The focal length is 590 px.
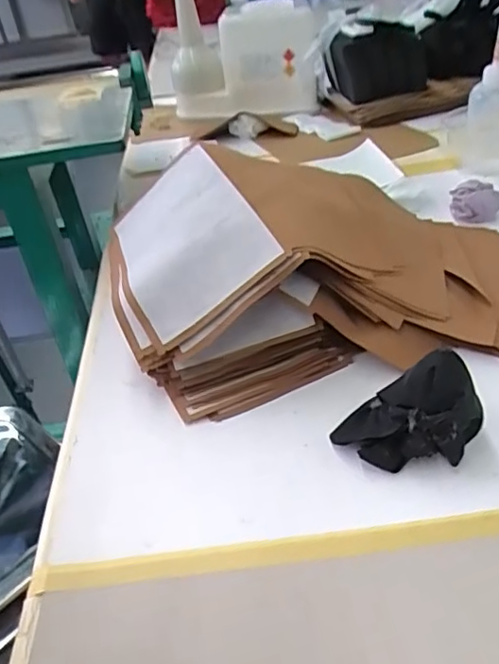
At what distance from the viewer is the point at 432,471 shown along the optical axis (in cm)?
36.6

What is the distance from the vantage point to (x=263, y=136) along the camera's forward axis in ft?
2.976

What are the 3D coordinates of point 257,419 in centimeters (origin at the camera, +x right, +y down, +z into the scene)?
(0.6, 6.4, 42.4)

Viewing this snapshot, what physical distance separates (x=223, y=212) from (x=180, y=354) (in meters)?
0.115

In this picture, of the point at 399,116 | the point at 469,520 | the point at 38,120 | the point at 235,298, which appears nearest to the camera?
the point at 469,520

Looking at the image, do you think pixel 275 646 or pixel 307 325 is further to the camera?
pixel 307 325

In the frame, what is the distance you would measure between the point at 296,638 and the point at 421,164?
638 mm

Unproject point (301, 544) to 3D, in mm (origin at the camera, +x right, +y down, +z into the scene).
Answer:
(30, 121, 332)

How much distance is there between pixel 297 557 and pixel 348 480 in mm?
64

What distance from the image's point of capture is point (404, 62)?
0.926 meters

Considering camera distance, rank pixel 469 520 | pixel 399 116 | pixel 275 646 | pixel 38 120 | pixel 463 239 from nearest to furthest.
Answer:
pixel 275 646
pixel 469 520
pixel 463 239
pixel 38 120
pixel 399 116

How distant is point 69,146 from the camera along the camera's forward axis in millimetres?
581

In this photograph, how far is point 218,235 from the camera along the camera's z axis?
17.44 inches

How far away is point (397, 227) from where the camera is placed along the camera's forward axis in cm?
55.5

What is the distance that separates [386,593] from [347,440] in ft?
0.338

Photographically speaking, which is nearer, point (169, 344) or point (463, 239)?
point (169, 344)

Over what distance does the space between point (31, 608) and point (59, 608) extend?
0.017 meters

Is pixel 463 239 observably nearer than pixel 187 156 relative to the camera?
No

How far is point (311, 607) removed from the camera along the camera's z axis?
0.303m

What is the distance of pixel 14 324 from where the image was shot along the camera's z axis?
3.961 ft

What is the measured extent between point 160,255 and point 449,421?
9.98 inches

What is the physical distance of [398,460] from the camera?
0.366 meters

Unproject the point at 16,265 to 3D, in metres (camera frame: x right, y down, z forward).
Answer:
(-0.428, -0.122, 1.084)
